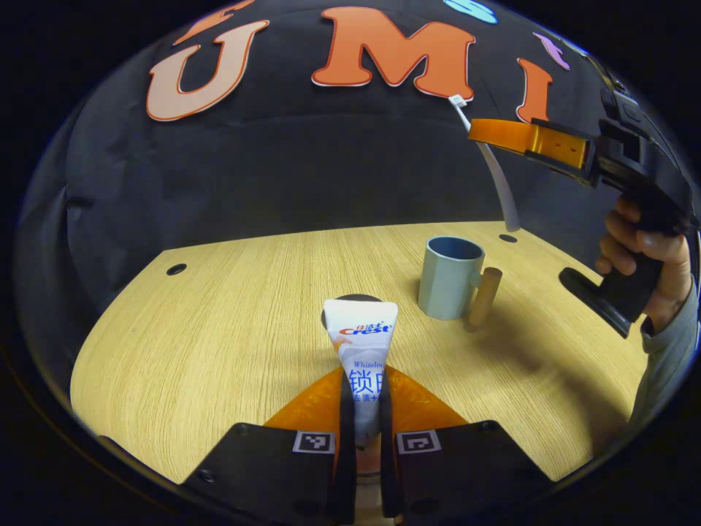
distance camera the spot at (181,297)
13.7 inches.
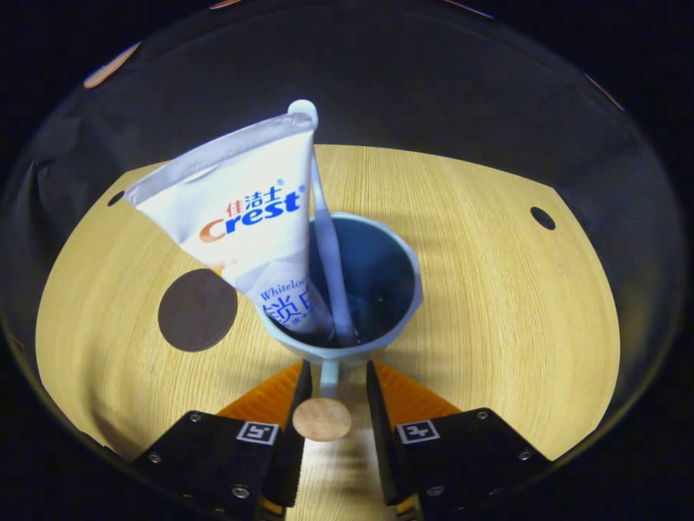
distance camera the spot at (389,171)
11.1 inches.
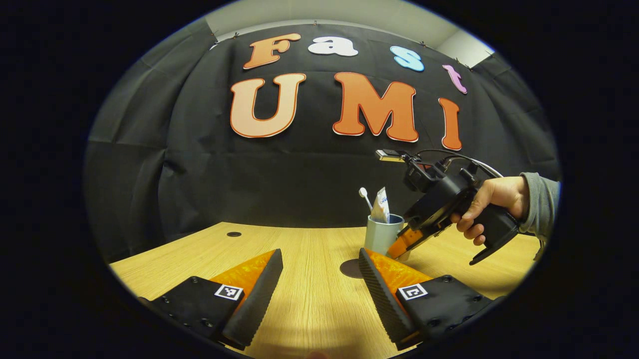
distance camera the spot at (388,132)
22.3 inches.
